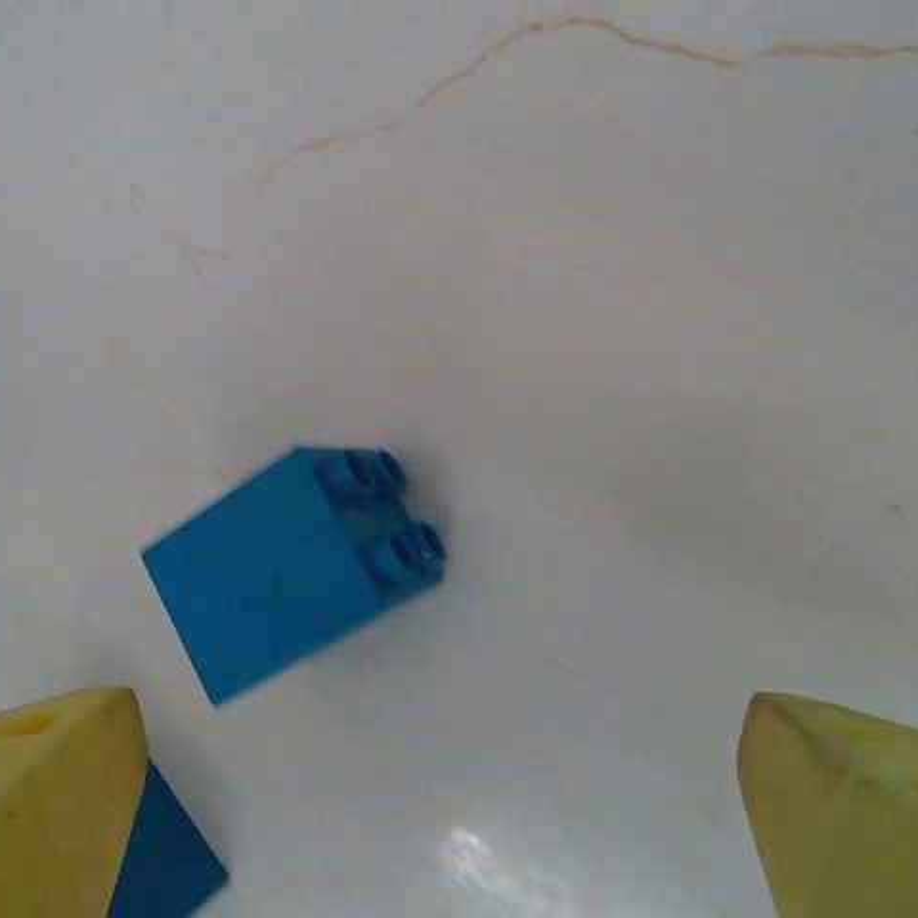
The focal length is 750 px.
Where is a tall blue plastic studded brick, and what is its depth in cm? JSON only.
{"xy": [306, 549], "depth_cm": 12.5}
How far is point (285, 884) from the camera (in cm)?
16.2
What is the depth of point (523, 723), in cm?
14.6
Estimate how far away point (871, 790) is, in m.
0.07
